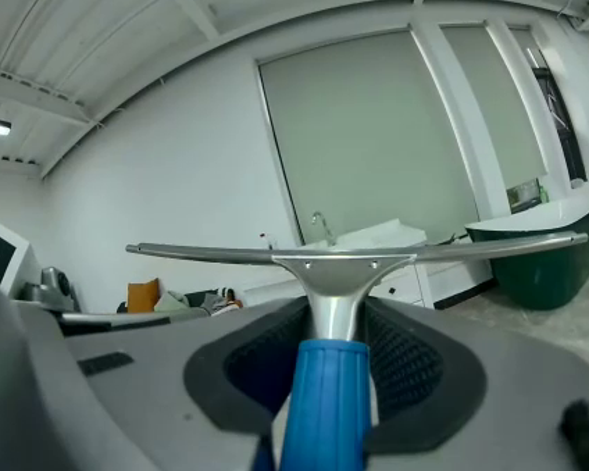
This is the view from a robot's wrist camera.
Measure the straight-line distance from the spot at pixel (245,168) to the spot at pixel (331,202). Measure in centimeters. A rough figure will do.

76 centimetres

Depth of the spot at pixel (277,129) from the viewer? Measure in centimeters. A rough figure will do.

172 centimetres

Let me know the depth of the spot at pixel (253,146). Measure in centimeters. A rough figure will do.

161 centimetres

